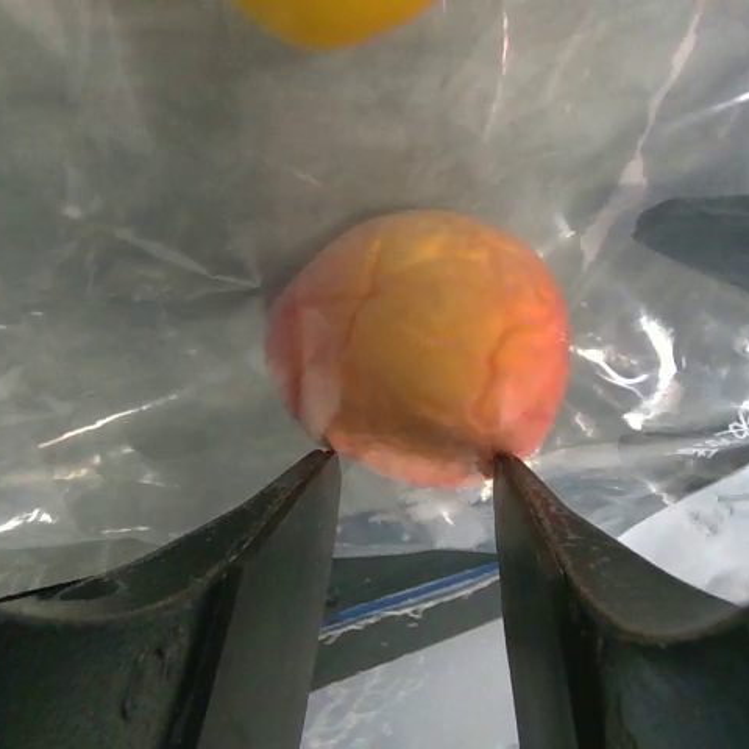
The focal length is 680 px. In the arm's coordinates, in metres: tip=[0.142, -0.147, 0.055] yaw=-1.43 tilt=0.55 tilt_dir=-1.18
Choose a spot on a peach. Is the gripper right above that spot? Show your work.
Peach: at (417, 323)
Going straight down, the gripper lands at: (413, 457)
Gap right in the image ~ 0.005 m
Gap up in the image ~ 0.032 m
Image right, in the arm's axes = (cos(yaw), sin(yaw)) = (cos(-1.43), sin(-1.43)) = (0.140, -0.990)
Image up, in the arm's axes = (-sin(yaw), cos(yaw)) = (0.990, 0.140)
Move = gap right * image right + gap up * image up = 0.005 * (0.140, -0.990) + 0.032 * (0.990, 0.140) = (0.032, 0.000) m
Target = tip + move = (0.142, -0.147) + (0.032, 0.000) = (0.174, -0.147) m
Distance to move = sqrt(0.032**2 + 0.000**2) = 0.032 m
Lined up (within 0.02 m)? 0.032 >= 0.02, so no
